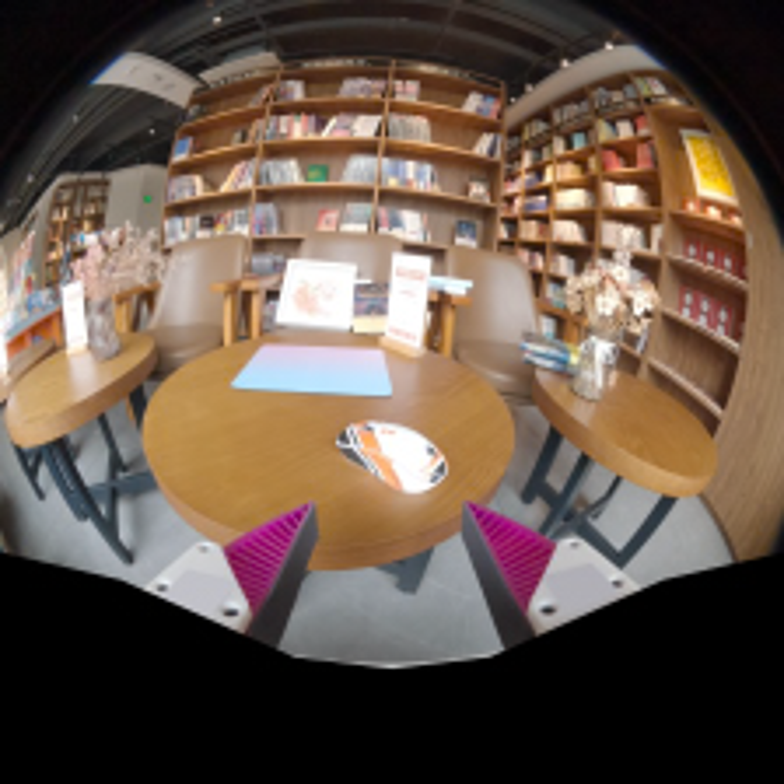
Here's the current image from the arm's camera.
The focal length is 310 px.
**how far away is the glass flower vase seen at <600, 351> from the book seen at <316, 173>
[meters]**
2.180 m.

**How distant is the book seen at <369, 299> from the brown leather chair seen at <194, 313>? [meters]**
0.778 m.

